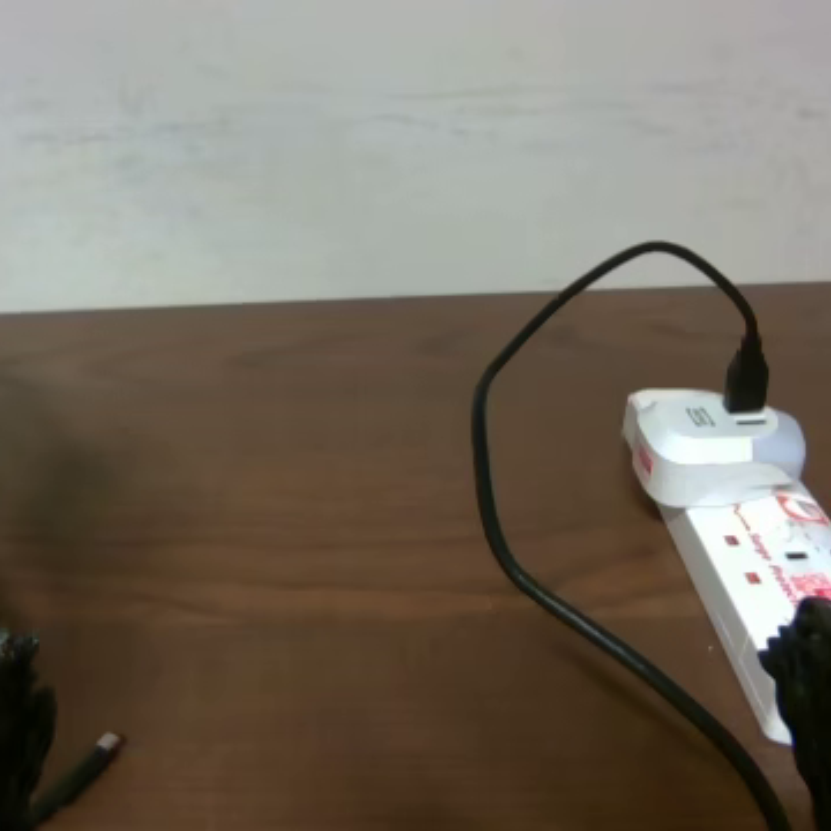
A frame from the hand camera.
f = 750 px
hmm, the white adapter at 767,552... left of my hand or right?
Right
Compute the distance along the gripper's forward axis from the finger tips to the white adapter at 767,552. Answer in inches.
6.9 in
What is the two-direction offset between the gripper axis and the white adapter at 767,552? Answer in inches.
Right by 6.0 in, down by 4.0 in
